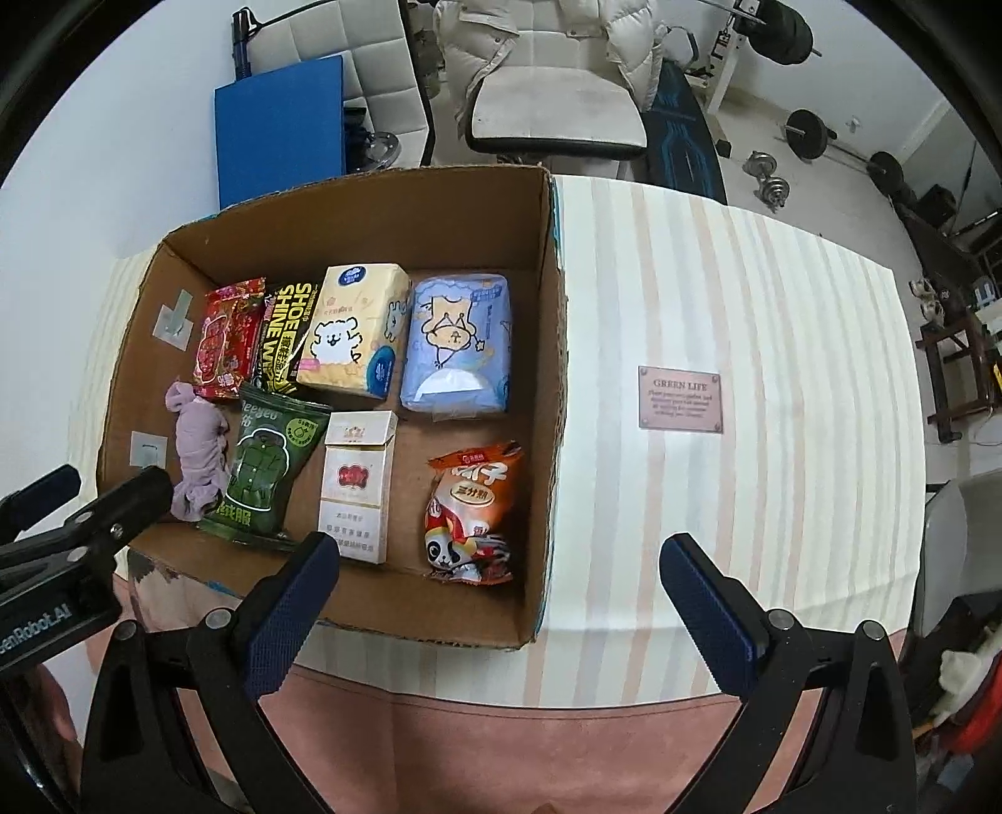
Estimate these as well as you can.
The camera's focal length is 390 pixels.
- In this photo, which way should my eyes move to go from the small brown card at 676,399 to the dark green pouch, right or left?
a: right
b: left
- b
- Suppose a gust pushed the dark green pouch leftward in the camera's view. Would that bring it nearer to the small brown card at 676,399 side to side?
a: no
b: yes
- a
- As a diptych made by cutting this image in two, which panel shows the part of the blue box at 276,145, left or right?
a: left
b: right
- a
